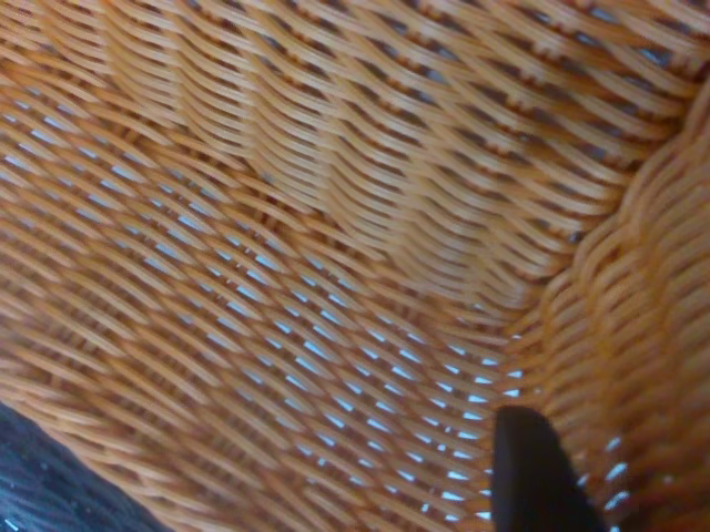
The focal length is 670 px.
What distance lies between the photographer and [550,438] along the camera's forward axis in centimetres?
10.9

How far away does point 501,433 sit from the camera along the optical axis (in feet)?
0.400

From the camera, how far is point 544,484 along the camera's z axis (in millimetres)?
94

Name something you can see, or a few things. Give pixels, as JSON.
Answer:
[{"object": "brown basket", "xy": [312, 222]}]

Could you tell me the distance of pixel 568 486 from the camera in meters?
0.094

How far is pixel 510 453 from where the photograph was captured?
11.1 cm

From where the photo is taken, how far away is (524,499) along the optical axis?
0.093 m
